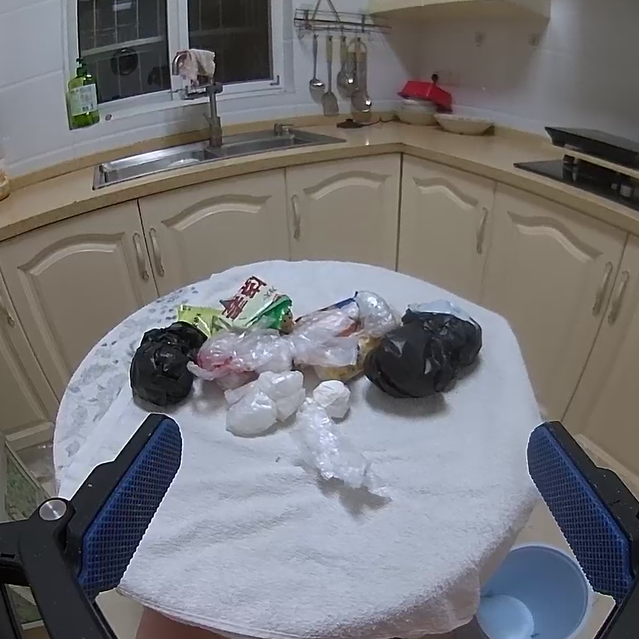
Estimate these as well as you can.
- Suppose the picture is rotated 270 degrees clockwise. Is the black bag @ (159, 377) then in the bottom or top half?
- Bottom.
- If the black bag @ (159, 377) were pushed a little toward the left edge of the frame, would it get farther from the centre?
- Yes.
